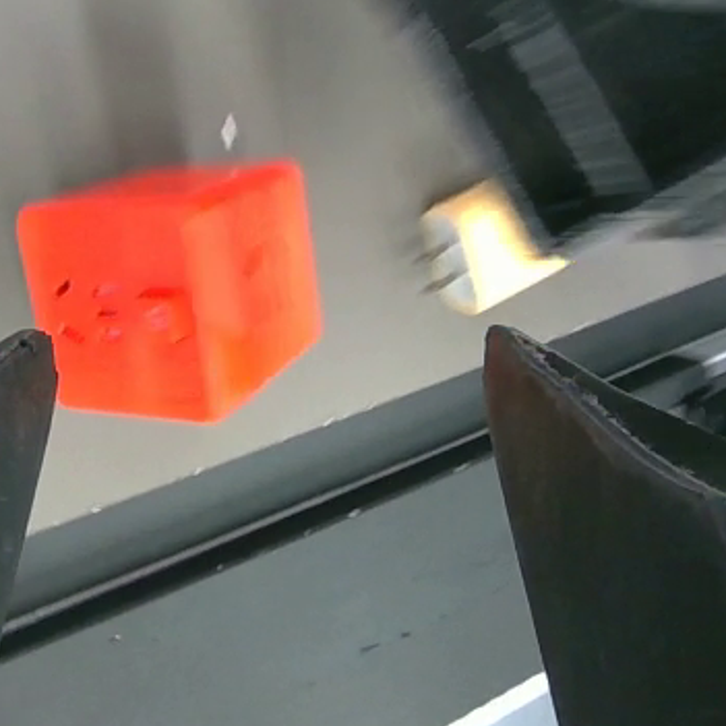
Scanning the camera image from right to left, does the plug show up earlier than the gripper? yes
To set a sponge in the same half of the image as the socket, should the robot put it in the right or left half? left
Within the frame, could more equal-width items be lined up side by side to the left of the socket than to its right? no
The plug sits toward which compass direction, east or west, if this photo was taken with the camera level and looking south? west
